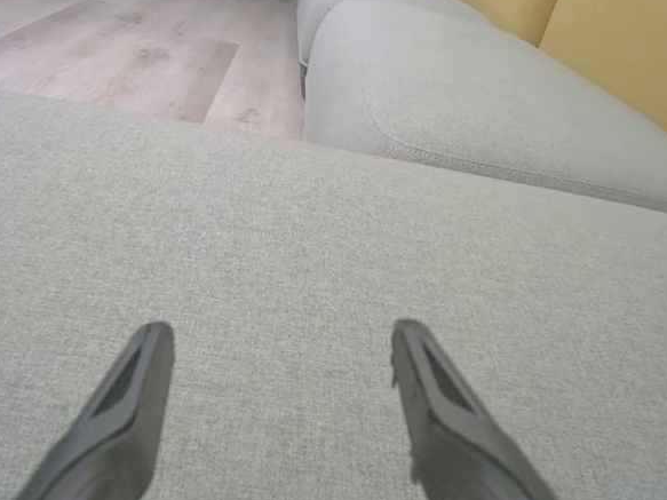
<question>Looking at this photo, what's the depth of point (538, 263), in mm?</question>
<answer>Estimated at 356 millimetres.</answer>
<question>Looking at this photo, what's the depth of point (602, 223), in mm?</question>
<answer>Estimated at 446 millimetres.</answer>
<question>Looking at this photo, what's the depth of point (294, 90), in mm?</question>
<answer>Estimated at 1948 millimetres.</answer>
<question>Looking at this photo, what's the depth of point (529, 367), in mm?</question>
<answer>Estimated at 270 millimetres.</answer>
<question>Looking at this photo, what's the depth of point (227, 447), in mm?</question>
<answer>Estimated at 198 millimetres.</answer>
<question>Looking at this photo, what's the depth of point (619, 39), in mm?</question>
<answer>Estimated at 1290 millimetres.</answer>
